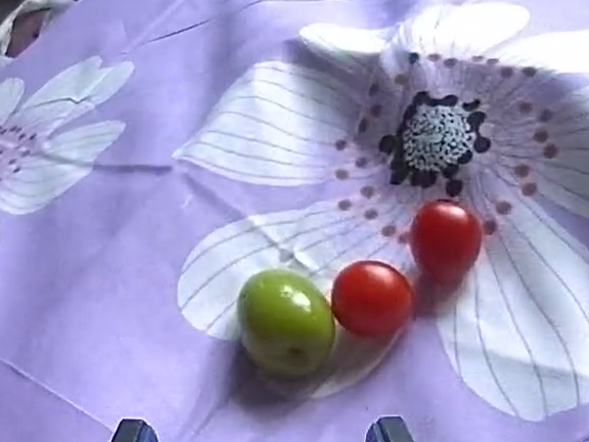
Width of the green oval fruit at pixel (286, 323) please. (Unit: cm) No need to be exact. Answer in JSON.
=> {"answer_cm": 3}
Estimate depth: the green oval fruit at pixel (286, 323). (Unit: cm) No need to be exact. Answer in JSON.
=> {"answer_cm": 21}
